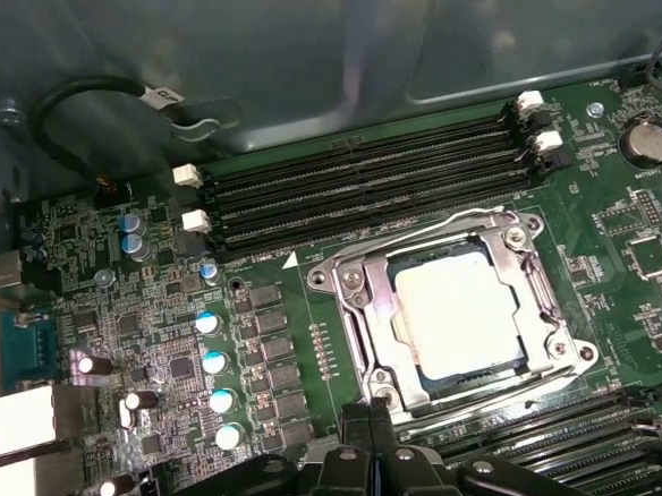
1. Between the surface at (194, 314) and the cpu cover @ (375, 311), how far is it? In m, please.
0.070 m.
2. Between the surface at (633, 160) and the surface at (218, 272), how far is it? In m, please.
0.188 m.
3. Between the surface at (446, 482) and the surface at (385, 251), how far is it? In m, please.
0.095 m.
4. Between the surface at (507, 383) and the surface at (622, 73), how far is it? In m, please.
0.162 m.
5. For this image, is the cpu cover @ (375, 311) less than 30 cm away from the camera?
Yes.
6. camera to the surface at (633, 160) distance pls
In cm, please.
19.8 cm.
